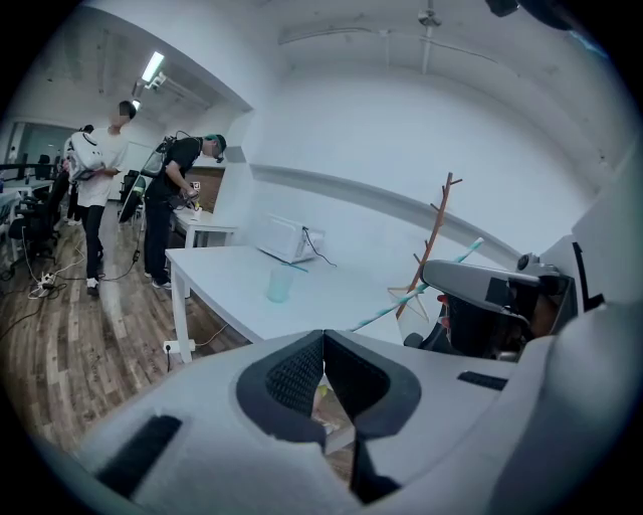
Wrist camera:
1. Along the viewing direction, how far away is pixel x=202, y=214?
Pixel x=202, y=214 sits about 1478 mm away.
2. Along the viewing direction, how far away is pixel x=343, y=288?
Pixel x=343, y=288 sits about 840 mm away.
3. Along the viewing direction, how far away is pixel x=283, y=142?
Pixel x=283, y=142 sits about 1333 mm away.
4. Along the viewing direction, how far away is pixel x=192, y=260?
Pixel x=192, y=260 sits about 517 mm away.
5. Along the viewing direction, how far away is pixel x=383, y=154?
Pixel x=383, y=154 sits about 1062 mm away.
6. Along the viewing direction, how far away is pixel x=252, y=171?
Pixel x=252, y=171 sits about 1583 mm away.
